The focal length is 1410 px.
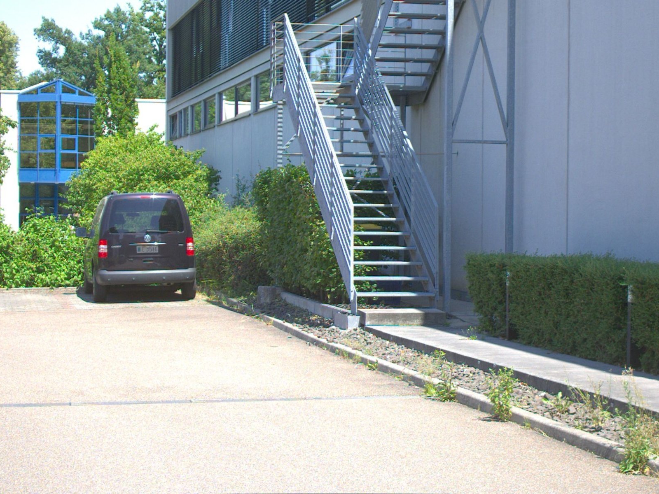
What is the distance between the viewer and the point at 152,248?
23.5 m

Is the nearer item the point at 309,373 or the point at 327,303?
the point at 309,373

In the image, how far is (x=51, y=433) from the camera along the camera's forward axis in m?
10.1

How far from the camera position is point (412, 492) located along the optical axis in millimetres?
8011

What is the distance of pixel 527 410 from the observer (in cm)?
1073

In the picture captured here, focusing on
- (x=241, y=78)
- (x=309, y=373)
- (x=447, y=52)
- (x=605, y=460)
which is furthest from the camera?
(x=241, y=78)

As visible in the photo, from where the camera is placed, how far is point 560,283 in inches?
543

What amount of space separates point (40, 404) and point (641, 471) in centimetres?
534

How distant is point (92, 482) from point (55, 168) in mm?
67358

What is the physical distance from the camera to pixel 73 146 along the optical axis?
73755mm

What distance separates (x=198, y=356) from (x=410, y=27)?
887 centimetres

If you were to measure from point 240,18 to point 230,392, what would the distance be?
97.3 feet

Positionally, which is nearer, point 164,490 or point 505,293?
point 164,490

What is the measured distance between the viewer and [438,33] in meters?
20.6

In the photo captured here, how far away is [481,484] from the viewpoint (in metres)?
8.30

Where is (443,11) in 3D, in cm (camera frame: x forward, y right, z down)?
(2147, 174, -356)

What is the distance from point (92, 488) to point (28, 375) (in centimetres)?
609

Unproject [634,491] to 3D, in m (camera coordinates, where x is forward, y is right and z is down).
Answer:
(8.09, 1.75, 1.39)

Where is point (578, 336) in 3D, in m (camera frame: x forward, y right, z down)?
(13.41, 2.36, 0.85)

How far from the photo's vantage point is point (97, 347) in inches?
666

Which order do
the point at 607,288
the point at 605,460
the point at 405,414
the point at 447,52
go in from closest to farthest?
the point at 605,460 < the point at 405,414 < the point at 607,288 < the point at 447,52

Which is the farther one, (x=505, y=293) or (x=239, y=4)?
(x=239, y=4)

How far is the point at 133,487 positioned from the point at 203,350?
325 inches
